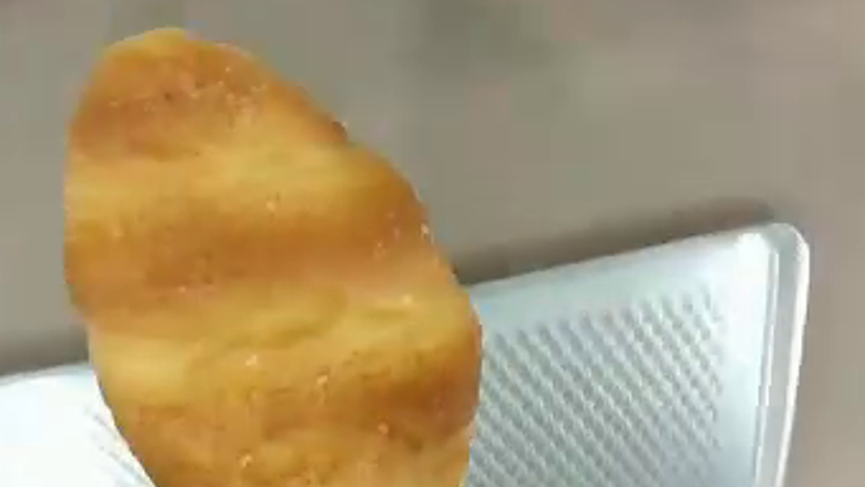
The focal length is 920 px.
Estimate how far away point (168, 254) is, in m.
0.107
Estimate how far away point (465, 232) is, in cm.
30.7
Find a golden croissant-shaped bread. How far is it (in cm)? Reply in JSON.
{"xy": [282, 323], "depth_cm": 10.5}
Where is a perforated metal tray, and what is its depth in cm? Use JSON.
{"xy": [643, 369], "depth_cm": 33.2}
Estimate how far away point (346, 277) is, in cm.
10.7
